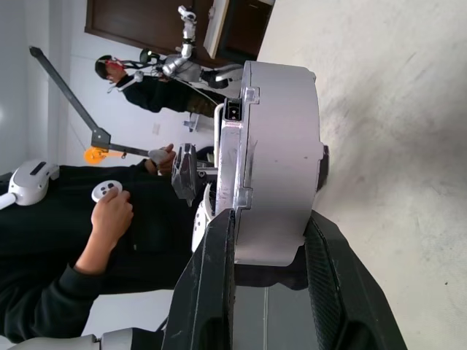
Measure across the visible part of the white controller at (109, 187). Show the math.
Real size ≈ 7.4 cm
Edges: (91, 195), (120, 183)
Apparent size = √((120 − 91)² + (195 − 183)²) = 31 px
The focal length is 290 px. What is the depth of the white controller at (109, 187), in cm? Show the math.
Depth = focal length × real size / apparent size = 290 × 7.4 / 31 = 69.2 cm
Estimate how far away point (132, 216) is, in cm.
72.8
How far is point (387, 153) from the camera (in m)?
0.226
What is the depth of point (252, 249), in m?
0.101
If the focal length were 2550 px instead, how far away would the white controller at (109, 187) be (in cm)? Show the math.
Depth = focal length × real size / apparent size = 2550 × 7.4 / 31 = 608.7 cm
